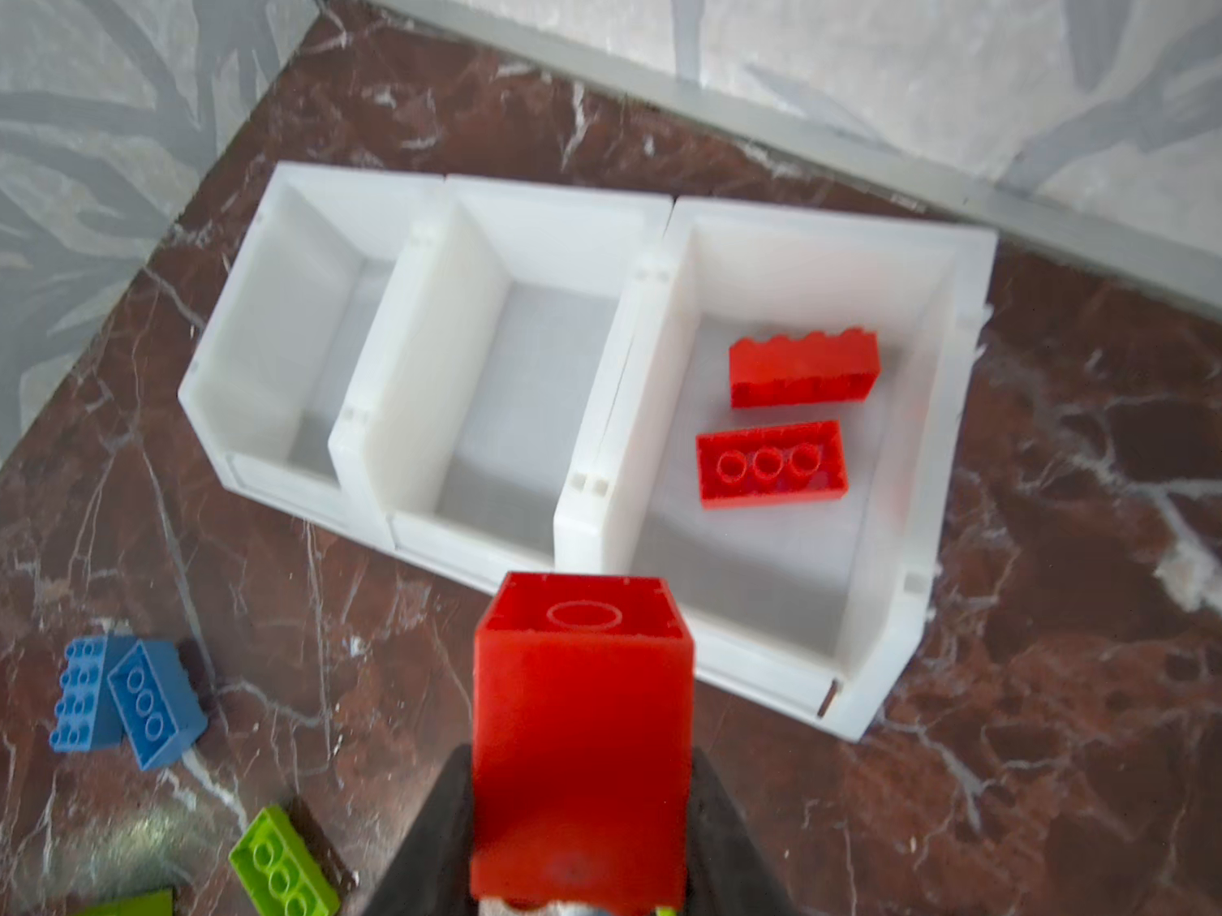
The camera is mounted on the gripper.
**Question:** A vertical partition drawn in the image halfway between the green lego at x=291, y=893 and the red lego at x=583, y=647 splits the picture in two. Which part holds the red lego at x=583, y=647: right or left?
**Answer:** right

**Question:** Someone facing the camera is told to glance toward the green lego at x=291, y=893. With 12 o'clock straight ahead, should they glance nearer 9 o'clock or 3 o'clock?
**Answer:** 3 o'clock

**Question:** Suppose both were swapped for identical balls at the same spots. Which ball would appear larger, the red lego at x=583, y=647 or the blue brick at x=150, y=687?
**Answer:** the red lego

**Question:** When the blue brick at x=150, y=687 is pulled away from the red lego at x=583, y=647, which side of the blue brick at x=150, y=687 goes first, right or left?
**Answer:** left

